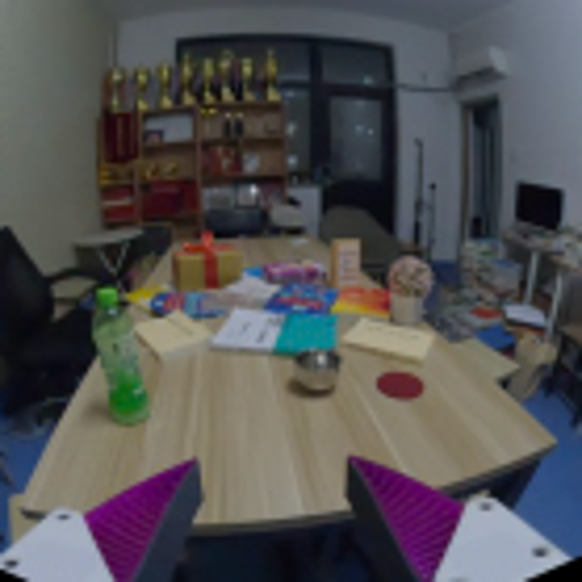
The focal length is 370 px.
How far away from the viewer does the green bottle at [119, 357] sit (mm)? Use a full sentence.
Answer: From the viewpoint of this photo, the green bottle at [119, 357] is 478 millimeters away.
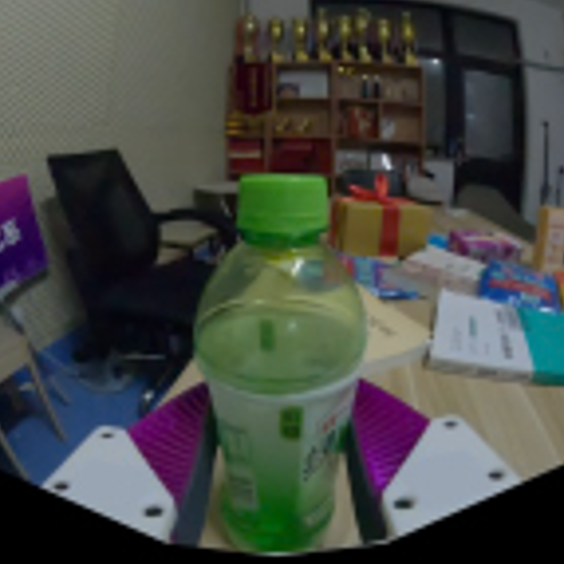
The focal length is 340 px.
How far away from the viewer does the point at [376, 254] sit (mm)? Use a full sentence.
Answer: From the viewpoint of this photo, the point at [376, 254] is 707 millimeters away.
